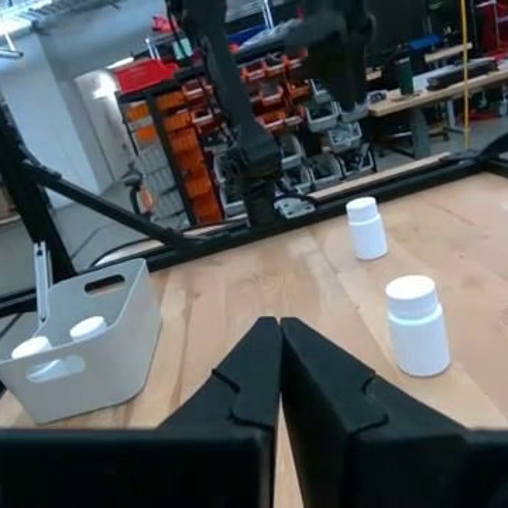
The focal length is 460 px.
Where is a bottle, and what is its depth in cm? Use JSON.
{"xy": [415, 308], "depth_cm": 33.9}
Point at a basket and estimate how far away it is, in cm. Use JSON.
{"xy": [146, 72], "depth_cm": 264.8}
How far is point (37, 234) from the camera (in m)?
0.759
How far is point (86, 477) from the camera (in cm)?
3.5
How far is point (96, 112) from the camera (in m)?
5.397
